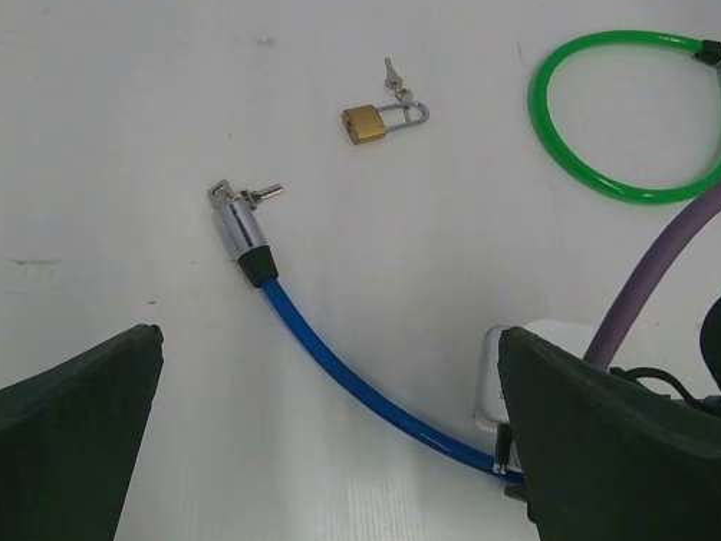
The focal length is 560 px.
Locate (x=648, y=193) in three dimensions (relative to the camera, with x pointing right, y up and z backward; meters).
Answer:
(0.241, 0.065, -0.472)

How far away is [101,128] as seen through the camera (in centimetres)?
42.0

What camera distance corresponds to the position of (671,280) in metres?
0.454

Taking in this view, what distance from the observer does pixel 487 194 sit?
1.496 ft

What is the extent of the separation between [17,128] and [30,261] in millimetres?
113

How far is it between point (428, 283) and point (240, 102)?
21.1 cm

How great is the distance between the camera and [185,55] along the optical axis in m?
0.459

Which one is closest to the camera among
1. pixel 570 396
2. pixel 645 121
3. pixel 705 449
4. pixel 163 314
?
pixel 705 449

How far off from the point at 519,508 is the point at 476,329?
12.2 centimetres

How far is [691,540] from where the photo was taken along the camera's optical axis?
71mm

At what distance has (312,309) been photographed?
15.49 inches

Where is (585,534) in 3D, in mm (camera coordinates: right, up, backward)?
(40, -47, -100)

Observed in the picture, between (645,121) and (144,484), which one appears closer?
(144,484)

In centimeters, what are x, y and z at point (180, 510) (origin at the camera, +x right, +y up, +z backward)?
(-10.9, -14.5, -33.1)

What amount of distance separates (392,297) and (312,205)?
0.093 metres

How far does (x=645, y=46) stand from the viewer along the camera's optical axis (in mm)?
556

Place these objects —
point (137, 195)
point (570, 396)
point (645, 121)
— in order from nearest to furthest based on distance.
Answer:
1. point (570, 396)
2. point (137, 195)
3. point (645, 121)

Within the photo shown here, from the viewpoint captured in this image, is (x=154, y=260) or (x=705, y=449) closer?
(x=705, y=449)

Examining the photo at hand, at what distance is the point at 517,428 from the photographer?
5.36 inches

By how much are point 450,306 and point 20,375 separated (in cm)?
29.2

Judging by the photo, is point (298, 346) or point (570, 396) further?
point (298, 346)

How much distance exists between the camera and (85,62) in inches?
17.32
